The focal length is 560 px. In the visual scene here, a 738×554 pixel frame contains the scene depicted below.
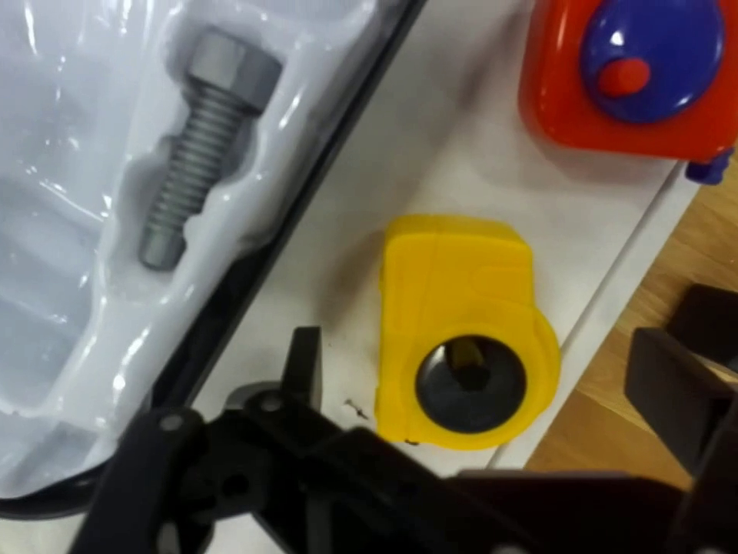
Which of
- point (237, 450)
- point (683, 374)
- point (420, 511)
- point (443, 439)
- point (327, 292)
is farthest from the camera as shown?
point (327, 292)

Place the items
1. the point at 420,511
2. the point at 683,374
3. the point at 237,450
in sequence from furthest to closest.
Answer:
the point at 683,374 > the point at 237,450 > the point at 420,511

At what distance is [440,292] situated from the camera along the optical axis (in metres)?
0.14

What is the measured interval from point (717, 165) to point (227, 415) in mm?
145

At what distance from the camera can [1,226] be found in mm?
157

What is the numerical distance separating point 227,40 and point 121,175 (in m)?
0.04

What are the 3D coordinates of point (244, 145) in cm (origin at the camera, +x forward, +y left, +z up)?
(12.5, 2.7, 2.9)

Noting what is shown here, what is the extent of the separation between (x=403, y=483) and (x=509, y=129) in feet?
0.41

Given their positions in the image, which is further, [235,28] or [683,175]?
[683,175]

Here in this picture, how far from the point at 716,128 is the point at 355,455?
13.1cm

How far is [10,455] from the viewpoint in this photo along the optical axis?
138 mm

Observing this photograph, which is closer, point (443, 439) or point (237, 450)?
point (237, 450)

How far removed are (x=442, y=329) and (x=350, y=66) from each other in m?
0.07

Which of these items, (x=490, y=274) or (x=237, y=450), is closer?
(x=237, y=450)

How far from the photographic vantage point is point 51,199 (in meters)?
0.15

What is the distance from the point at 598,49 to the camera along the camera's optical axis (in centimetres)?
14.2

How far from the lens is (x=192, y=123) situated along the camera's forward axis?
120 millimetres

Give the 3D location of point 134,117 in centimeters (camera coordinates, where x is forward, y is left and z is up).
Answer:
(11.9, 4.9, 3.4)

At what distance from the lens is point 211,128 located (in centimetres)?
12.0

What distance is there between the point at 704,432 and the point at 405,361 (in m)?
0.07

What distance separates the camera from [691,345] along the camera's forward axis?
0.28 meters

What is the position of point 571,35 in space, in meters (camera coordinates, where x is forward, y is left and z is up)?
(0.144, -0.052, 0.062)

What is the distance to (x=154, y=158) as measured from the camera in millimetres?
122
